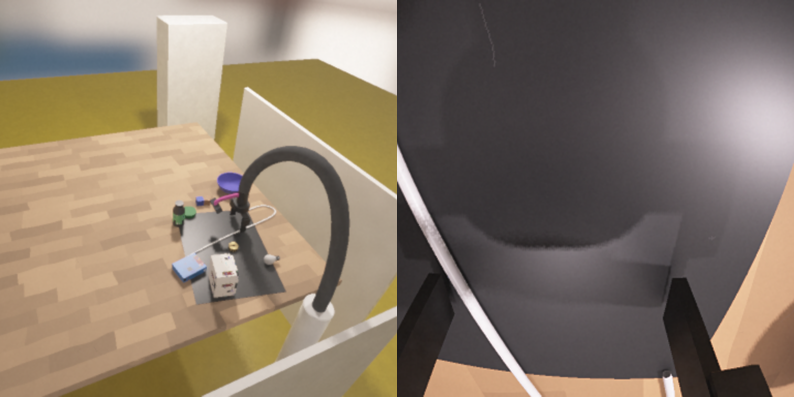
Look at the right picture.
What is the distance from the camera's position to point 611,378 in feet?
0.504

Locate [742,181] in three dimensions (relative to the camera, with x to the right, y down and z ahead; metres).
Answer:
(0.052, -0.006, 0.103)

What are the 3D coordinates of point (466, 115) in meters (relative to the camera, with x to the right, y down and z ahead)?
(-0.039, -0.025, 0.088)

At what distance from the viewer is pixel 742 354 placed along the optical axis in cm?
15.6

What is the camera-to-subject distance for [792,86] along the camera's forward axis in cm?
8.8

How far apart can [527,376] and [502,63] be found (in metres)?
0.154

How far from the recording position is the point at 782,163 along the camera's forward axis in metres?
0.101

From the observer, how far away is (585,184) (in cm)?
10.0

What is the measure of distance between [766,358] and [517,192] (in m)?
0.181

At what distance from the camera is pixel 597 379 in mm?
155

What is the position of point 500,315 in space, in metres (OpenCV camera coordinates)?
(-0.041, 0.051, 0.126)

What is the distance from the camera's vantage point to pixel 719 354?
0.500 feet

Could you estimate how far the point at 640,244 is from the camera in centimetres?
11.2

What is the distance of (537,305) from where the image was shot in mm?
124
